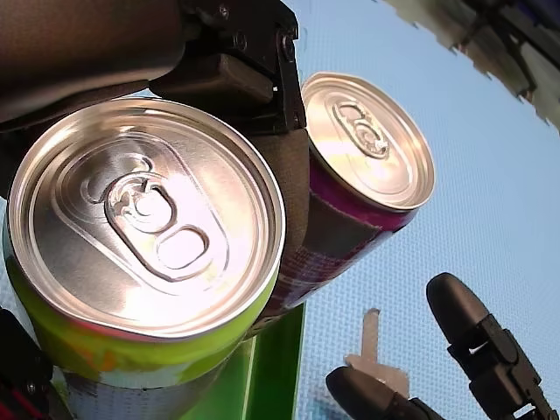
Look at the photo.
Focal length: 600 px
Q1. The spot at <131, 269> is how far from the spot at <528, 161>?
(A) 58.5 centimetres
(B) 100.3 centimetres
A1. A

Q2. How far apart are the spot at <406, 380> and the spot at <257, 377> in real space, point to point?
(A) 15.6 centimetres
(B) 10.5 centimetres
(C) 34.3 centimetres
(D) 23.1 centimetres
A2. B

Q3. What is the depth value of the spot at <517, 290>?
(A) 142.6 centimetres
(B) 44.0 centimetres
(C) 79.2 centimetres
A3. B

